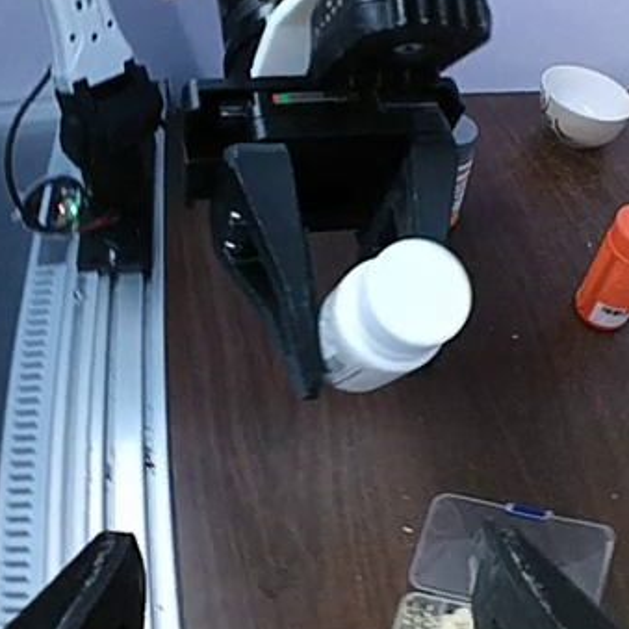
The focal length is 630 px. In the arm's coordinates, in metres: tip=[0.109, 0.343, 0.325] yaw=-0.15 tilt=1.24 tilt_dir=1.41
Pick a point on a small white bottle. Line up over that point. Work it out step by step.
Small white bottle: pixel (405, 301)
Where the gripper would land: below the image
Offset right in the image ≈ 0.025 m
Offset up in the image ≈ 0.070 m
Image right, in the arm's axes = (cos(yaw), sin(yaw)) = (cos(-0.15), sin(-0.15)) = (0.989, -0.149)
Image up, in the arm's axes = (-sin(yaw), cos(yaw)) = (0.149, 0.989)
Move = offset right * image right + offset up * image up = 0.025 * (0.989, -0.149) + 0.070 * (0.149, 0.989) = (0.035, 0.066) m
Goal = tip + move = (0.109, 0.343) + (0.035, 0.066) = (0.144, 0.409) m
Distance to move = sqrt(0.035^2 + 0.066^2) = 0.075 m
Lined up before moving (within 0.02 m)? 0.075 >= 0.02, so no
